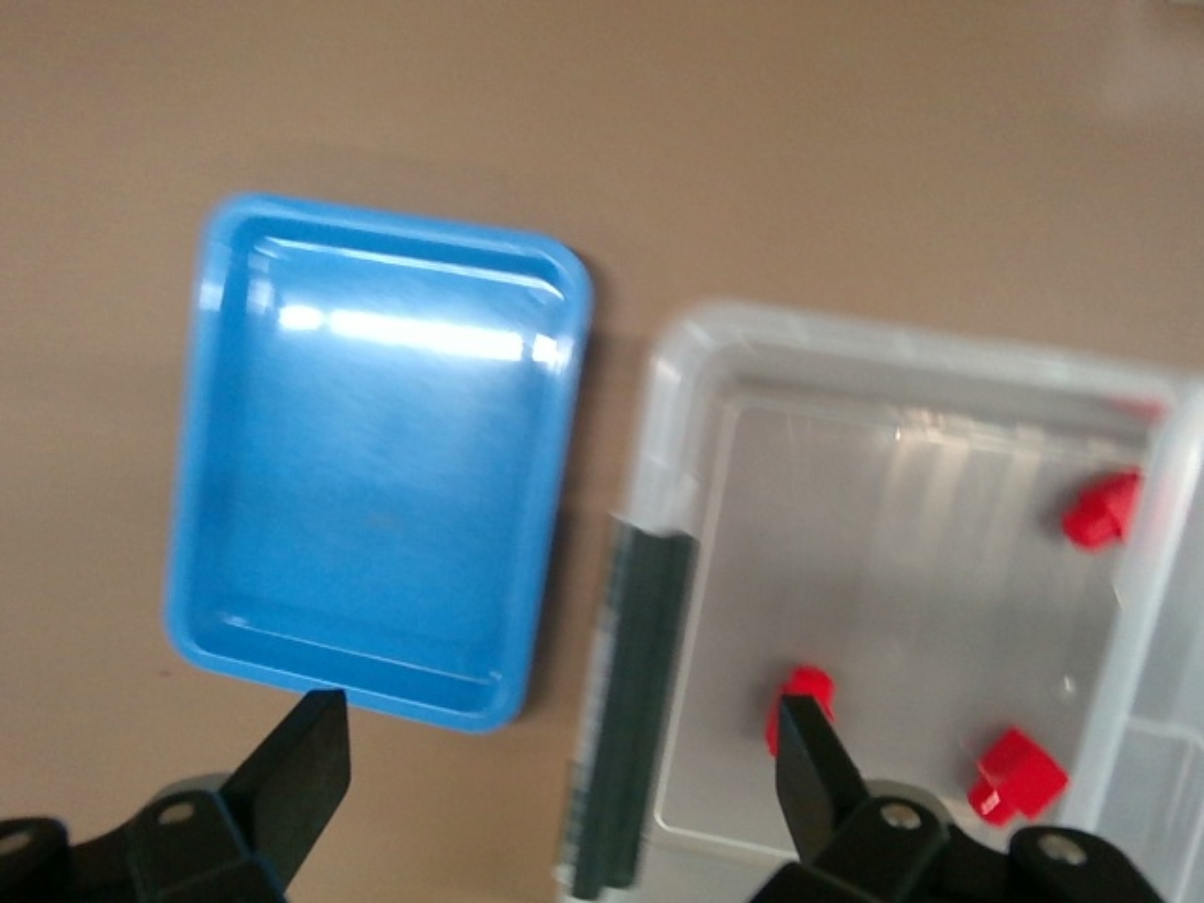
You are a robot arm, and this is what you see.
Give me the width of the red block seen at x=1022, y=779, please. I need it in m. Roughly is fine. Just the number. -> 0.06
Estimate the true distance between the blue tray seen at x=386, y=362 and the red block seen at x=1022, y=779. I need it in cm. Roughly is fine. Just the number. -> 49
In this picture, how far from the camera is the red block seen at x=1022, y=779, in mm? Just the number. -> 448
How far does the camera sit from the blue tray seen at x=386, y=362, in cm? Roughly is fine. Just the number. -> 50
